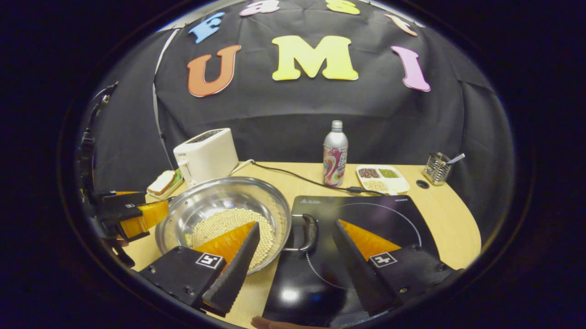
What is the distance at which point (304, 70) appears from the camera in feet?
1.640

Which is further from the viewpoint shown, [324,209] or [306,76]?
[306,76]

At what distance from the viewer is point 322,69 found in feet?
1.604

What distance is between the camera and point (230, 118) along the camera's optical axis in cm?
61.8

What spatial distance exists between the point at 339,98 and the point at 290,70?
25.6cm

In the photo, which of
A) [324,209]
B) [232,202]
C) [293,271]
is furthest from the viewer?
[232,202]

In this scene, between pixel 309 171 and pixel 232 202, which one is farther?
pixel 309 171

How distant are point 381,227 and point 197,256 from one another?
10.66 inches

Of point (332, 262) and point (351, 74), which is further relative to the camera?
point (351, 74)

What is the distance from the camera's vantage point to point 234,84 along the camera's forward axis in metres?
0.535

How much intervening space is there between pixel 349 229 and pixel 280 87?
63.1 cm

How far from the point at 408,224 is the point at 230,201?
385 millimetres

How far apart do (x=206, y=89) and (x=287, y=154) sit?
57.6 centimetres

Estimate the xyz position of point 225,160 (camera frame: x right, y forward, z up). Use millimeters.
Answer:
(-241, 475, 33)

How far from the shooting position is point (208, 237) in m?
0.221

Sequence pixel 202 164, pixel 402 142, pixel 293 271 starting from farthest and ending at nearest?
pixel 402 142
pixel 202 164
pixel 293 271

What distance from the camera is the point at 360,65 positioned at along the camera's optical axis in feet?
1.450

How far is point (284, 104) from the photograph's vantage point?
57.7 centimetres

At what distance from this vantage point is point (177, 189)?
1.480 ft

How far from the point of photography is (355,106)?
1.758 ft

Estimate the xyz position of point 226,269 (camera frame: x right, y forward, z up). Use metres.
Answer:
(-0.041, 0.062, -0.070)

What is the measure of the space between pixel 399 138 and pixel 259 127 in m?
0.661

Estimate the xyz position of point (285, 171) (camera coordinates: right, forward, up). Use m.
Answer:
(-0.032, 0.512, -0.011)
